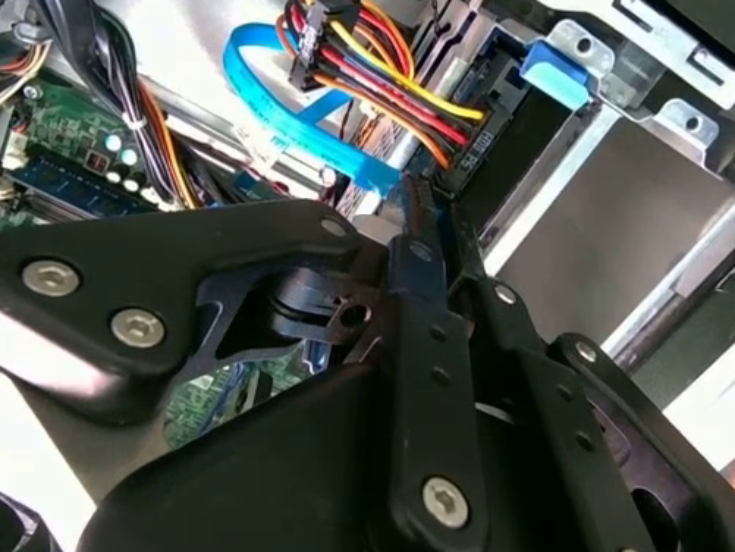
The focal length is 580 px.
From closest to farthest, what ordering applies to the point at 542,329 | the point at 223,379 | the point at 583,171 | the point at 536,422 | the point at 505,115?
the point at 536,422, the point at 505,115, the point at 542,329, the point at 583,171, the point at 223,379

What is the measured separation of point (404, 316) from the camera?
96 mm

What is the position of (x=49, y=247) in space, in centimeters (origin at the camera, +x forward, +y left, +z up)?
(7.8, 4.2, 0.4)

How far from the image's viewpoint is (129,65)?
0.217 meters

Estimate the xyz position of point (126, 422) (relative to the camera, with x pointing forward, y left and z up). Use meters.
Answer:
(0.073, 0.030, -0.018)

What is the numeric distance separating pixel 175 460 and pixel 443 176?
0.343 ft

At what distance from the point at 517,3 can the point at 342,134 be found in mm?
129

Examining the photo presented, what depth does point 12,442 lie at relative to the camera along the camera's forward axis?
0.237ft

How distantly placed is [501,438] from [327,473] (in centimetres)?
3.2

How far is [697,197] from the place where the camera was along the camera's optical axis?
178mm

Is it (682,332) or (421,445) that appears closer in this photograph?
(421,445)

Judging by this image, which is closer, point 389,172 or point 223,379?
point 389,172

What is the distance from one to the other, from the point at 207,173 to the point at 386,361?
0.597 feet

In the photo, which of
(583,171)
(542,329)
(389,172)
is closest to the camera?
(389,172)

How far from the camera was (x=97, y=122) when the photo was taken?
0.939ft

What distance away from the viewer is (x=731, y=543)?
0.086 m

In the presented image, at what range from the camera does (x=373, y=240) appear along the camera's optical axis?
12.3 cm

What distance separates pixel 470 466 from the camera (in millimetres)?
73

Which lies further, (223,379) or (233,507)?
(223,379)

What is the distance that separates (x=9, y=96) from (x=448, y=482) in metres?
0.288

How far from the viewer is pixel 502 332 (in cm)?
11.3

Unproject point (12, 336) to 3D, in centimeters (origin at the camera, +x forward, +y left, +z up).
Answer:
(6.8, 4.1, -0.7)

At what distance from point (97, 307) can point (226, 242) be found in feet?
0.088
